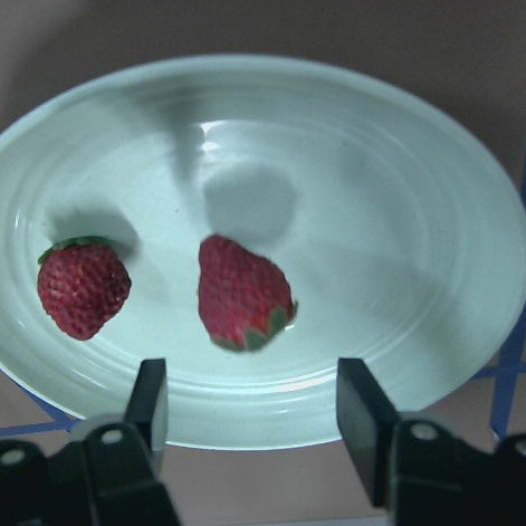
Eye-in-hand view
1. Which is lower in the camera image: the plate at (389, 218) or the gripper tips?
The gripper tips.
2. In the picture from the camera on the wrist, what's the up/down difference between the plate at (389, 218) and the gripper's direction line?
Up 4.8 cm.
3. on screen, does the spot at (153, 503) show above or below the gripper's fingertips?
Below.
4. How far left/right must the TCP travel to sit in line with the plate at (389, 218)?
Right 4.5 cm.
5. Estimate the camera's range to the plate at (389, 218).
Roughly 17.2 cm.
